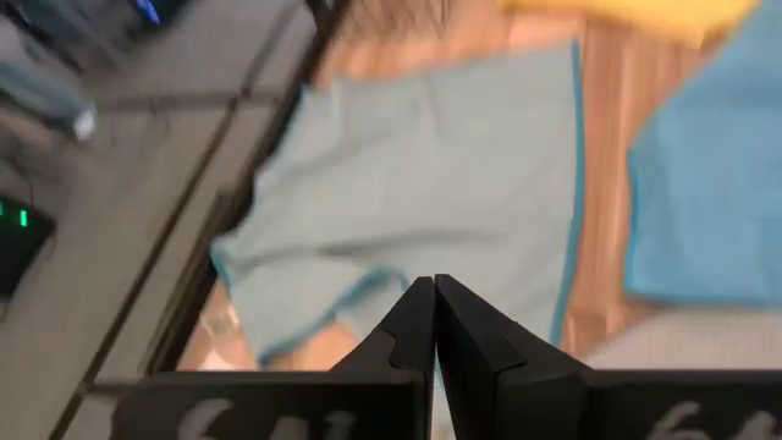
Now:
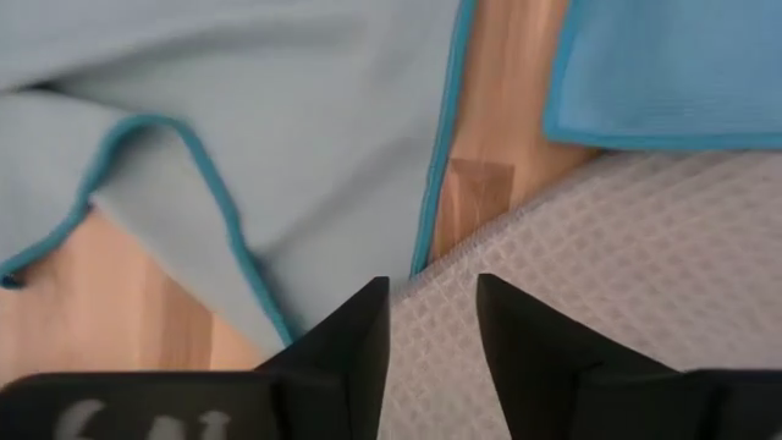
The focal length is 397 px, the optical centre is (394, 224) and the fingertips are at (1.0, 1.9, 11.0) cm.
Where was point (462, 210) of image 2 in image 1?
[576, 337]
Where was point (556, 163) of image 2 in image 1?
[633, 312]
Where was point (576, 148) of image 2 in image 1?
[644, 304]
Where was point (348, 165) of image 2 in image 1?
[503, 305]
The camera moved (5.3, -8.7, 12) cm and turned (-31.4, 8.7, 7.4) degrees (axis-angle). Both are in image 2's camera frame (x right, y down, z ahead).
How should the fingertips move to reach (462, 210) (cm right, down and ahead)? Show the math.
Same point in image 1: (576, 337)
Lens distortion: small
Corrected for the turn = (576, 337) rotated by (31.4, -8.7, -7.4) degrees = (506, 94)
Disparity in y = 94 − 210 = -116 px
Pixels from centre = 94 − 224 = -130 px
Depth = (focal length × move down − pixels from centre × move ahead) / disparity = (397 × (-8.7) − (-130) × 12) / (-116) = (-3453.9 − (-1560)) / (-116) = -1893.9 / (-116) = 16.3 cm
Right of the camera = (x − centre x) × depth / focal length = (462 − 394) × 16.3 / 397 = 2.8 cm
Down from the camera = (y − centre y) × depth / focal length = (210 − 224) × 16.3 / 397 = -0.6 cm
Offset = (right, down, depth) − fingertips = (2.8, -0.6, 16.3) − (1.0, 1.9, 11.0) = (1.8, -2.5, 5.3) cm
Would the fingertips close on that exact spot? no
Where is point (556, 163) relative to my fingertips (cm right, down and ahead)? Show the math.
Same point in image 1: (633, 312)
Lens distortion: small
Corrected for the turn = (633, 312) rotated by (31.4, -8.7, -7.4) degrees = (561, 62)
Disparity in y = 62 − 163 = -101 px
Pixels from centre = 62 − 224 = -162 px
Depth = (focal length × move down − pixels from centre × move ahead) / disparity = (397 × (-8.7) − (-162) × 12) / (-101) = (-3453.9 − (-1944)) / (-101) = -1509.9 / (-101) = 14.9 cm
Right of the camera = (x − centre x) × depth / focal length = (556 − 394) × 14.9 / 397 = 6.1 cm
Down from the camera = (y − centre y) × depth / focal length = (163 − 224) × 14.9 / 397 = -2.3 cm
Offset = (right, down, depth) − fingertips = (6.1, -2.3, 14.9) − (1.0, 1.9, 11.0) = (5.1, -4.2, 3.9) cm
Would the fingertips close on that exact spot? no
